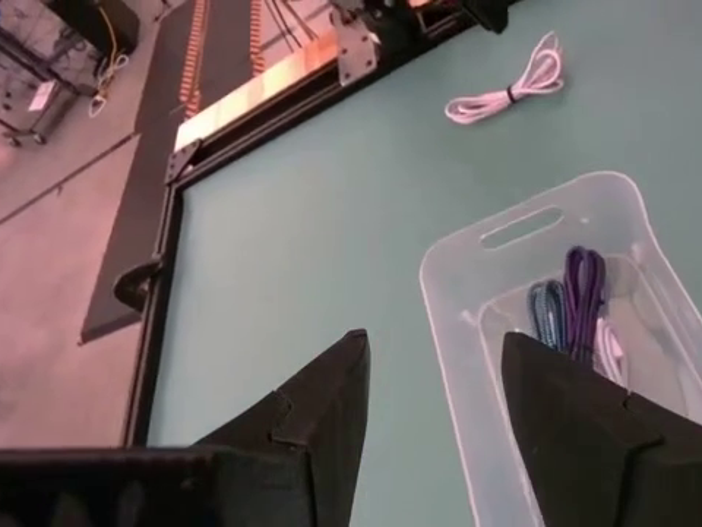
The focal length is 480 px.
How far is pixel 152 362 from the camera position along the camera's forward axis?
0.582 metres

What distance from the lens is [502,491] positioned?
294 mm

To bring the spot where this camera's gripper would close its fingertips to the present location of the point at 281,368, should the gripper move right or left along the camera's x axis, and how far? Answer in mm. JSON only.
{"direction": "left", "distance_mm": 87}

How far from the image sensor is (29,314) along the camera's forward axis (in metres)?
3.107

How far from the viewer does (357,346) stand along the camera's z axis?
0.095 m

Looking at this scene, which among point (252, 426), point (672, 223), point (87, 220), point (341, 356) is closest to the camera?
point (252, 426)

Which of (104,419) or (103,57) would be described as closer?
(104,419)

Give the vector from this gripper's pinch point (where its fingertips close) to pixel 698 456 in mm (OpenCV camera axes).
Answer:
(21, 3, -56)

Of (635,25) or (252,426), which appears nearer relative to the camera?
(252,426)

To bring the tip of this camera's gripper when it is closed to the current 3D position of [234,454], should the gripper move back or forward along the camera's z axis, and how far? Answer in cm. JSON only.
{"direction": "back", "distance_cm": 7.1}

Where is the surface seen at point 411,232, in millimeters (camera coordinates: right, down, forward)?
(58, -30, 447)

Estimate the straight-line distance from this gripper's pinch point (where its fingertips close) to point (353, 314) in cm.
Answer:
33.7

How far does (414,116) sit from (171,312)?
381mm

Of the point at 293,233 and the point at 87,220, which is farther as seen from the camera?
the point at 87,220

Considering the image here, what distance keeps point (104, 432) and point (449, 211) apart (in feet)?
7.442

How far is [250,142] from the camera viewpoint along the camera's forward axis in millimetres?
661

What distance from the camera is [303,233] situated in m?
0.536

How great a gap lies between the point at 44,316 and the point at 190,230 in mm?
2852

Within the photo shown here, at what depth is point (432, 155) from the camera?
0.476m

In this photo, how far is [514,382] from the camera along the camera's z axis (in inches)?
3.70

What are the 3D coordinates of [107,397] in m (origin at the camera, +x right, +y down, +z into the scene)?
(-1.126, 0.623, 2.293)

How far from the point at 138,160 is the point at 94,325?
115.0cm

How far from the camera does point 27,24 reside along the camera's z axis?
4649 millimetres

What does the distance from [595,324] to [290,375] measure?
0.282 m

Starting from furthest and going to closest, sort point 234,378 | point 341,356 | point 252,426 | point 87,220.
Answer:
point 87,220, point 234,378, point 341,356, point 252,426

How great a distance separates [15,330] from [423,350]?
11.449 ft

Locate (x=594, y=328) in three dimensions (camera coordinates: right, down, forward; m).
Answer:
(0.159, 0.043, 0.295)
